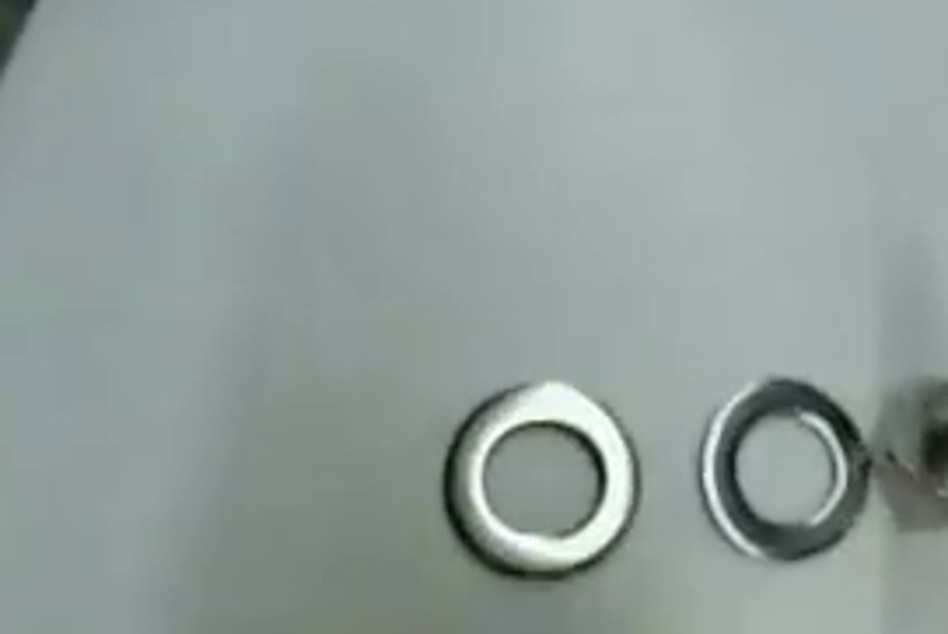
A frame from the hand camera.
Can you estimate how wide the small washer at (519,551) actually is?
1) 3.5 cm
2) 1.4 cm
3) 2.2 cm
1
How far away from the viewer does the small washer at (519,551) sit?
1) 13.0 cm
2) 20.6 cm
1
